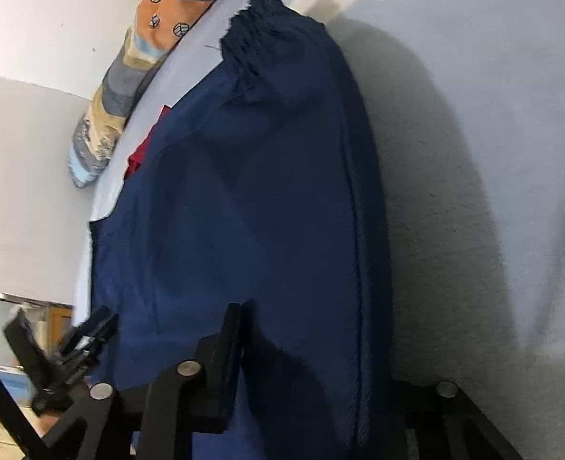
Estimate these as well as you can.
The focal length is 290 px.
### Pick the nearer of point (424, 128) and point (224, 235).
point (424, 128)

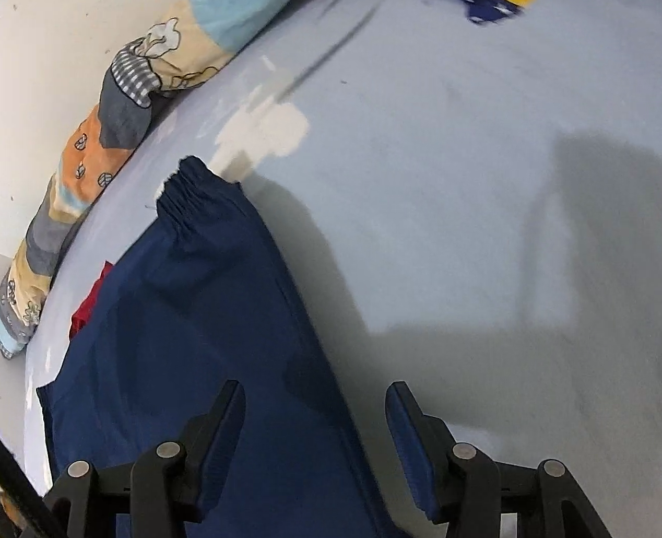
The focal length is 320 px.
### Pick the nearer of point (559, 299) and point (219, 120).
point (559, 299)

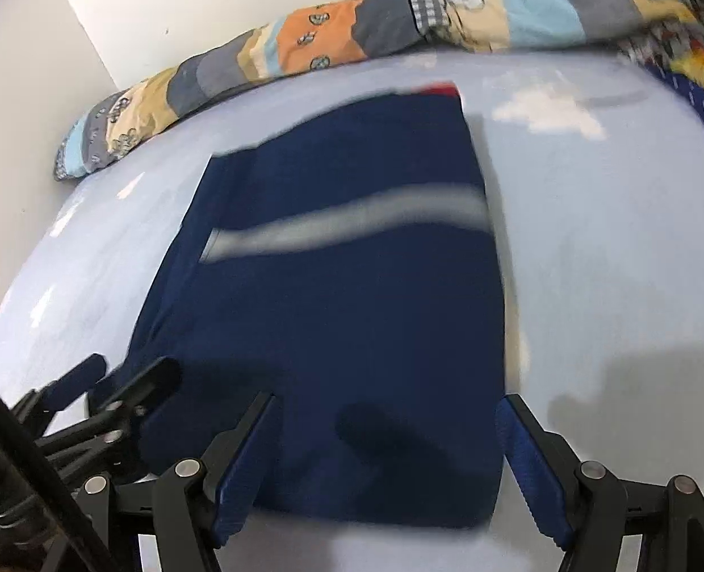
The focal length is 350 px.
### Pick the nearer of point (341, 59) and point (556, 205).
point (556, 205)

